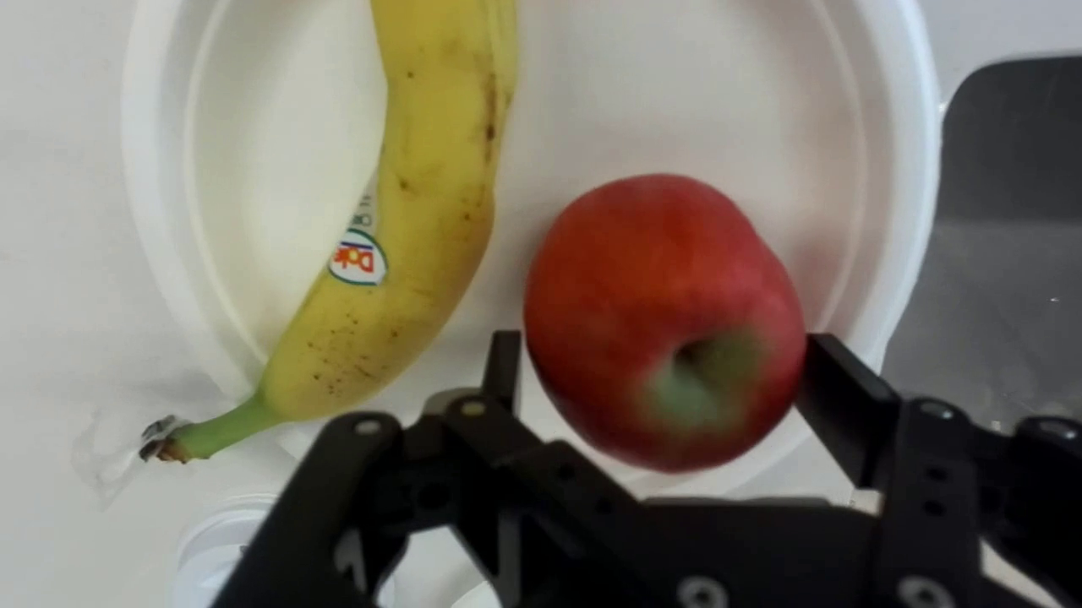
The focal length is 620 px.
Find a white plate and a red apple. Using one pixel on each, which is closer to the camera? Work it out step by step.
White plate: at (676, 94), depth ≈ 17.1 cm
Red apple: at (651, 254), depth ≈ 13.6 cm
Depths: 13.6 < 17.1
Closer to the camera: red apple
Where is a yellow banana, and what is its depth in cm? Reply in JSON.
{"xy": [439, 186], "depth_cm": 15.7}
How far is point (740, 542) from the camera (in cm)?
8.7
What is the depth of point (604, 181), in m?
0.182
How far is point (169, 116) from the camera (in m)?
0.165
